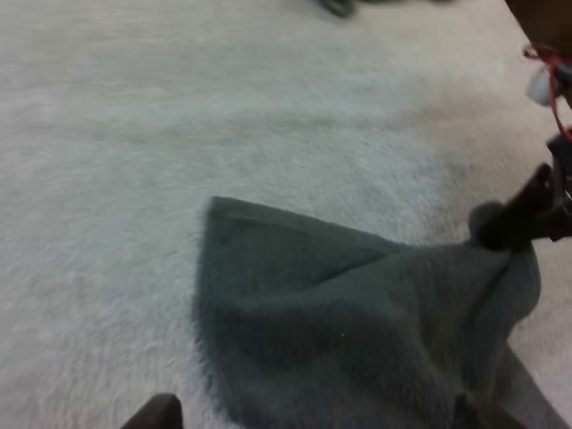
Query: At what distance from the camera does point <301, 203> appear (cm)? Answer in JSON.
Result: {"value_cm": 39.5}
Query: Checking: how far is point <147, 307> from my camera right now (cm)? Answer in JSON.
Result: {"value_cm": 31.8}
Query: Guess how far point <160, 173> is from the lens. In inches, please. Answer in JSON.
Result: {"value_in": 14.1}
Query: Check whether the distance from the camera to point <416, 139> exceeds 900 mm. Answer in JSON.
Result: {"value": false}
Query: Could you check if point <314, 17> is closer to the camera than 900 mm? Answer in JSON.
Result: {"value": true}
